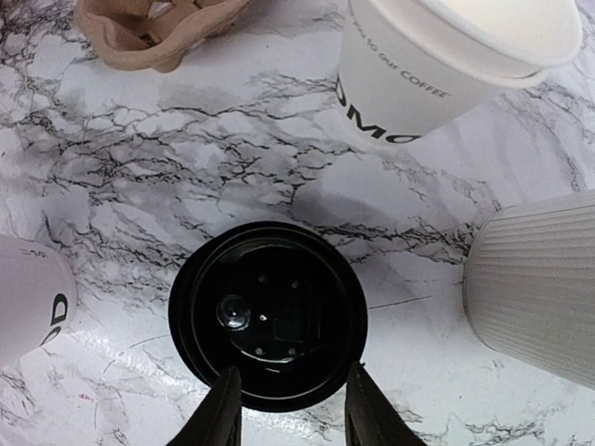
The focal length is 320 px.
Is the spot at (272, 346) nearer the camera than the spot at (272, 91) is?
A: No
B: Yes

B

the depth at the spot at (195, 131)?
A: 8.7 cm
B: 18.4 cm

B

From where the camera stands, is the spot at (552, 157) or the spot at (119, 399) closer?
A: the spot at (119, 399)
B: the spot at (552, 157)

A

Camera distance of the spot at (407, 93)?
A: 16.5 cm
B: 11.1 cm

B

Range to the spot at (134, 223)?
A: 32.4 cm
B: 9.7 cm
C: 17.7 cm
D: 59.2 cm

C

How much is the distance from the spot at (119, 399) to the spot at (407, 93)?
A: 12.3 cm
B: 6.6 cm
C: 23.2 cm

C

